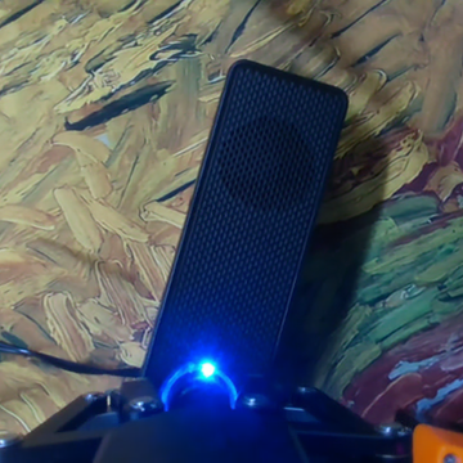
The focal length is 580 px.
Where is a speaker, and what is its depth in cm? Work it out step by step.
Position in the image: (281, 111)
Edges: (209, 361), (292, 75)
Apparent size = √((292 - 209)² + (361 - 75)²) = 298 px
True size ≈ 13.6 cm
Distance from the camera = focal length · true size / apparent size = 580 · 13.6 / 298 = 26.5 cm
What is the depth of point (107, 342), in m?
0.317
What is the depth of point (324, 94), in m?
0.266
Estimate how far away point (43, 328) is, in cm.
31.6
